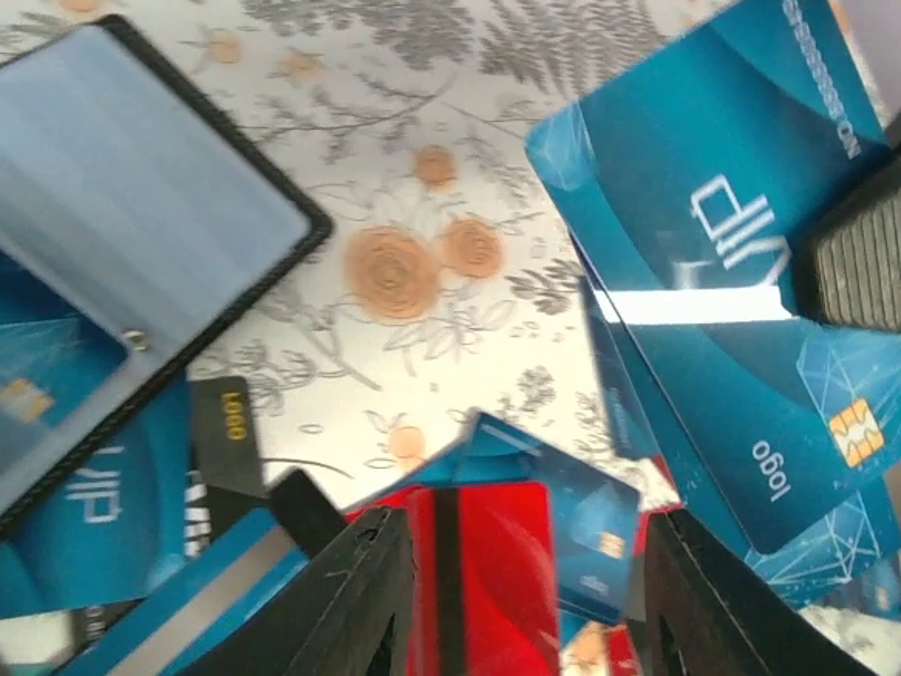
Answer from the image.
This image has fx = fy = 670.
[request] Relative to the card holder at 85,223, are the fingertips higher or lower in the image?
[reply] lower
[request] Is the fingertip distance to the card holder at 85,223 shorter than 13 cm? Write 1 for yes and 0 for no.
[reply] 0
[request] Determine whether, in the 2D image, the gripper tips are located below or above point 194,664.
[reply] above
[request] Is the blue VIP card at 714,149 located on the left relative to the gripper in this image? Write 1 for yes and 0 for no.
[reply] 0
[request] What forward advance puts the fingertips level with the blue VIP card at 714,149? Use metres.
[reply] 0.034
